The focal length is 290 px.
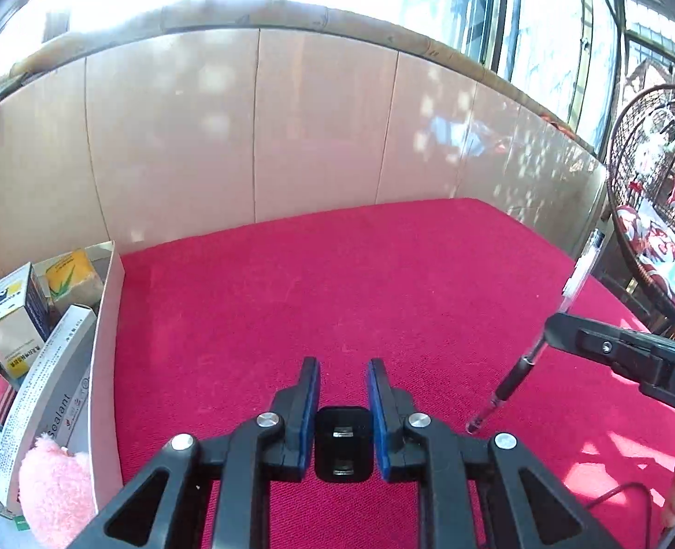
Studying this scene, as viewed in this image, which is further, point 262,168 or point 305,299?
point 262,168

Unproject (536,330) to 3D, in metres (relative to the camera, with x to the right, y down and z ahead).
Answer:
(0.210, 0.056, 0.245)

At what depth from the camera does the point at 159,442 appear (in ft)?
0.434

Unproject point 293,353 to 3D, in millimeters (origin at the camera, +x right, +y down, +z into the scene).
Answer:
(-33, 59, 206)

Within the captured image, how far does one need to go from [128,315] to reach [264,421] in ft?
0.715

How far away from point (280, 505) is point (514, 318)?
27.3cm

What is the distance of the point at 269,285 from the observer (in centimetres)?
26.5

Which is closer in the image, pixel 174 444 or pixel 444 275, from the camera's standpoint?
pixel 174 444

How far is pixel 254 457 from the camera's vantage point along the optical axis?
0.199ft

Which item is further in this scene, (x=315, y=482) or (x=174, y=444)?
(x=315, y=482)

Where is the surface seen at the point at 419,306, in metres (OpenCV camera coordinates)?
(0.078, 0.029, 0.261)

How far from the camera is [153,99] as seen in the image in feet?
0.698

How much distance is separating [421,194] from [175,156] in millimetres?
404

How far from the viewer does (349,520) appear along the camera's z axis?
11.3 centimetres

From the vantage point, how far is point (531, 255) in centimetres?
37.3

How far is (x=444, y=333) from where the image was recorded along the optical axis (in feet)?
0.773

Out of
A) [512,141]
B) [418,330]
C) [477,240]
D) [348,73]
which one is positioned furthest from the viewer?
[512,141]

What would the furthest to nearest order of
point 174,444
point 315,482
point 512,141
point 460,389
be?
1. point 512,141
2. point 460,389
3. point 315,482
4. point 174,444

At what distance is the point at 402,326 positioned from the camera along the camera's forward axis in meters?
0.239

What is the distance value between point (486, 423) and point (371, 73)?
414mm

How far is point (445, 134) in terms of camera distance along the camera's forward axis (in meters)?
0.439

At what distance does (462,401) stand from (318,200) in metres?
0.317

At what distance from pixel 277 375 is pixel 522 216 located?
2.995 ft
